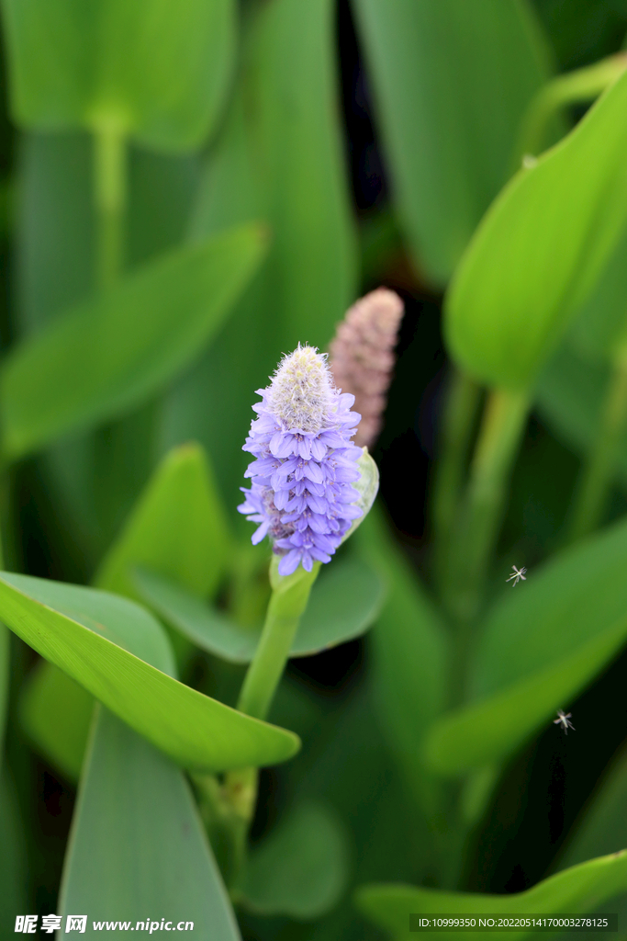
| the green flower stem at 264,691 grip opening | 10 mm. |
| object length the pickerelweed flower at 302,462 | 59 mm. |
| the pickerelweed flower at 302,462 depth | 319 mm. |
